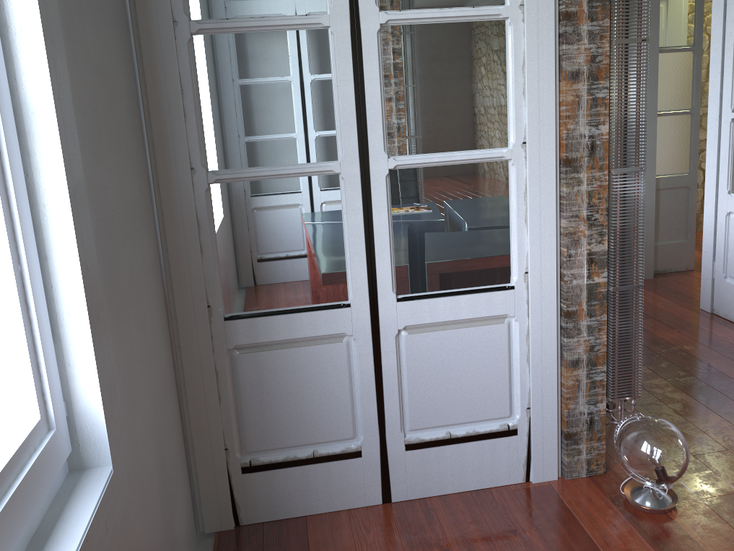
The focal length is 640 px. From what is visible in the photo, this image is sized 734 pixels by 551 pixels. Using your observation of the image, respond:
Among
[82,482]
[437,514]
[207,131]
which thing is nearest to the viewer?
[82,482]

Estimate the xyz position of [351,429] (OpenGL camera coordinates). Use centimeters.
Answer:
(-5, -51, -217)

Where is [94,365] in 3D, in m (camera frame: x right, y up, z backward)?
(-0.52, -0.17, -1.22)

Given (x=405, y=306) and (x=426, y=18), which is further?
(x=405, y=306)

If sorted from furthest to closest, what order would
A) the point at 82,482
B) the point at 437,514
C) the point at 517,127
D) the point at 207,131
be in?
1. the point at 437,514
2. the point at 517,127
3. the point at 207,131
4. the point at 82,482

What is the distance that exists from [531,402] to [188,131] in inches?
56.6

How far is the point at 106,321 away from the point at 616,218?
157cm

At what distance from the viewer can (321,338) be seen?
6.85ft

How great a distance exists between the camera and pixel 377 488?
7.32 ft

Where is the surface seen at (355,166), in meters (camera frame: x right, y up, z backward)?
(-0.04, 0.34, -1.95)

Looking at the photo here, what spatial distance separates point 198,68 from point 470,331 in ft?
3.93

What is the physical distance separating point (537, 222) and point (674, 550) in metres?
1.05

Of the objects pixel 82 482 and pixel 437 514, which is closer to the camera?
pixel 82 482

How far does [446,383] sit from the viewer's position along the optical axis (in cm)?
219

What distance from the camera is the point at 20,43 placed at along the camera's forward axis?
107 centimetres

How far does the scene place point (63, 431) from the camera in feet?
3.97

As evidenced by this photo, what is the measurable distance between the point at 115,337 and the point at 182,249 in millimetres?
597

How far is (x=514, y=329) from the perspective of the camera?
218 centimetres

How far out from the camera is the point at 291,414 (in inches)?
83.8

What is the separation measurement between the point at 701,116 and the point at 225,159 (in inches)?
209

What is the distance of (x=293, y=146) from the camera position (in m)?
1.92

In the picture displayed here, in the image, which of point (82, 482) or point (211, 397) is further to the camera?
point (211, 397)

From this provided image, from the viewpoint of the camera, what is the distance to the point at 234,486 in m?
2.15
